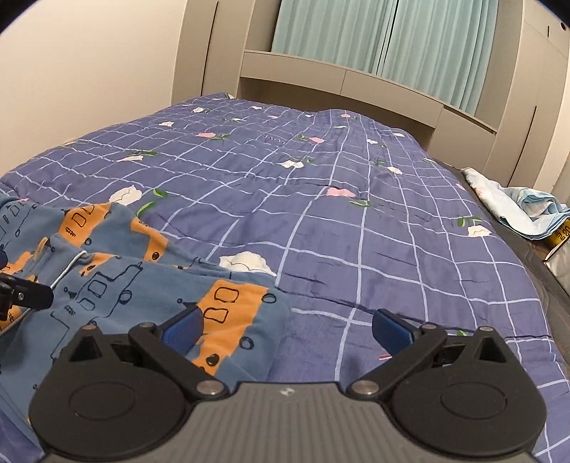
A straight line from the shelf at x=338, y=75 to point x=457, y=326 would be 1610 mm long.
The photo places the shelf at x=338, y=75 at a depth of 1340 mm.
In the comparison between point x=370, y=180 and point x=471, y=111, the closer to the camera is point x=370, y=180.
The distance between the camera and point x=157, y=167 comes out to 346 mm.
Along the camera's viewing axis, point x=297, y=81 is 1415 mm out.
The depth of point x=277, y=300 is 156 mm.
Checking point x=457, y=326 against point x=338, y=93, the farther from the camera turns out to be point x=338, y=93.
